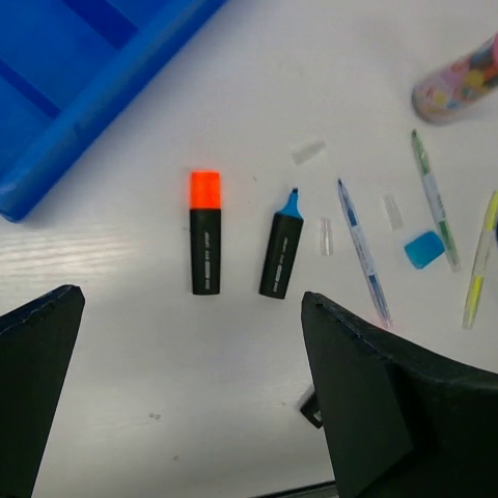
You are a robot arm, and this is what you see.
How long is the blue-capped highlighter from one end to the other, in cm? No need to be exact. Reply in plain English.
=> Approximately 10 cm.
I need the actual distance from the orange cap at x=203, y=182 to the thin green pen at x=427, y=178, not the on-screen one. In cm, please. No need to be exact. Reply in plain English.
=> I'd say 23 cm.
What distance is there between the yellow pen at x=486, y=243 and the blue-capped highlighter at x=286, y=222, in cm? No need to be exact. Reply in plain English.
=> approx 22 cm
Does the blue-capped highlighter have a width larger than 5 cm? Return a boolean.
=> false
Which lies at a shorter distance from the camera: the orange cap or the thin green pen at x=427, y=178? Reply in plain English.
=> That's the orange cap.
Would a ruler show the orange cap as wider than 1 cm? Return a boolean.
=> true
